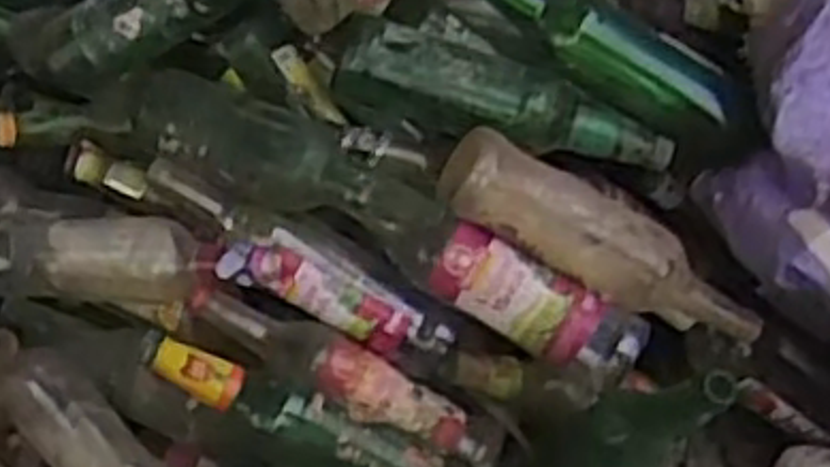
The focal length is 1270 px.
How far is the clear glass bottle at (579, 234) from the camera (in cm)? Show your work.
Endpoints: (448, 156), (759, 332)
Physical size ≈ 28.8 cm
Apparent size = sqrt((759 - 448)^2 + (332 - 156)^2) = 357 px
Distance = focal length * physical size / apparent size = 1270 * 28.8 / 357 = 102.5 cm
